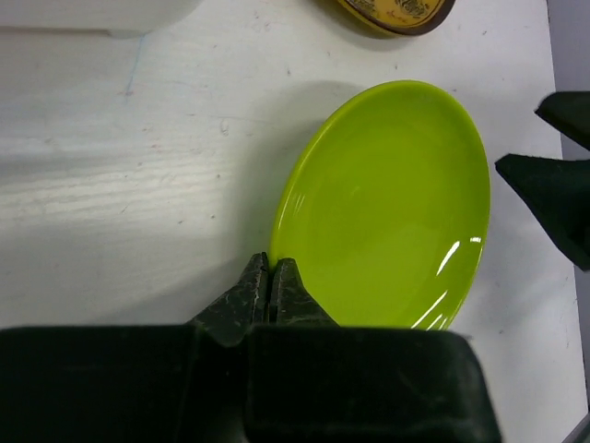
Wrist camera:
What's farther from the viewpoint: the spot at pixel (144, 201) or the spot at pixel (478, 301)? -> The spot at pixel (478, 301)
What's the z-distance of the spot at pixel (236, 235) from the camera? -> Roughly 6.3in
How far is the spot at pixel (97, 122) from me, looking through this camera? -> Roughly 5.1in
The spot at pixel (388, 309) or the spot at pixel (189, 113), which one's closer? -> The spot at pixel (189, 113)
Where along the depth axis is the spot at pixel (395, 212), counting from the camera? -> Roughly 7.9in
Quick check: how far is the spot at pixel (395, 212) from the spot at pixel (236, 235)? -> Roughly 3.6in
